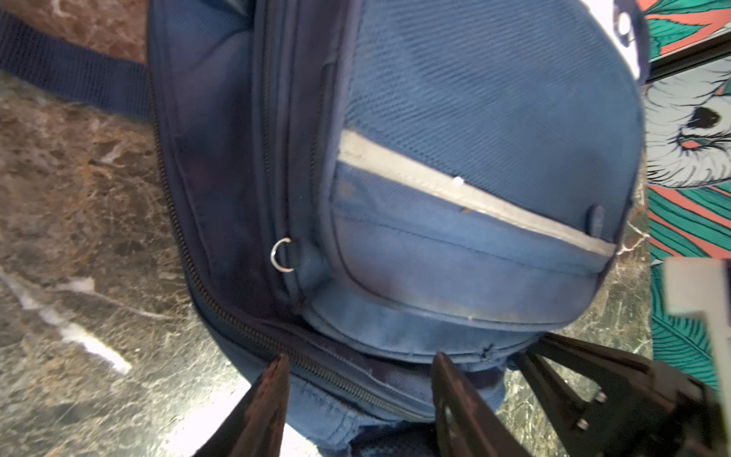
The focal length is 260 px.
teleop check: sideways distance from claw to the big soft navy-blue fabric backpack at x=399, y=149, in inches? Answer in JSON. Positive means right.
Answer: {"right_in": 0.6}
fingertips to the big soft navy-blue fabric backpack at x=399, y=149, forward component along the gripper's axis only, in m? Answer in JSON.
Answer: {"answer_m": 0.029}
